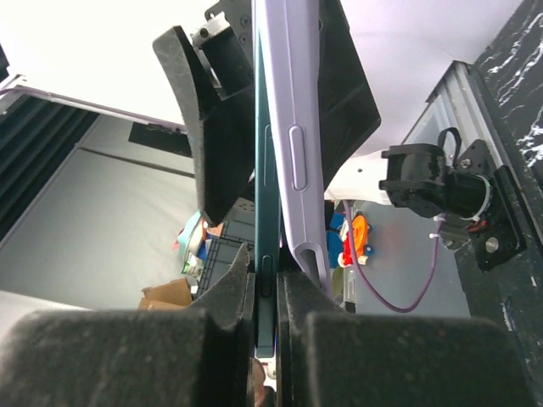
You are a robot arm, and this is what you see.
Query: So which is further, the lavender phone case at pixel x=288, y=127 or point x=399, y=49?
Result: point x=399, y=49
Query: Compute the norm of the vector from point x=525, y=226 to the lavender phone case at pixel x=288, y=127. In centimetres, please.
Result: 42.8 cm
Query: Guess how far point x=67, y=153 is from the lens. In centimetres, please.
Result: 321.0 cm
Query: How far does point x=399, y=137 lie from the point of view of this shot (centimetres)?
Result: 77.6 cm
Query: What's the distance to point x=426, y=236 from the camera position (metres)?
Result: 0.592 m
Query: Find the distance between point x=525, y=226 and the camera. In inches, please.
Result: 15.3 in
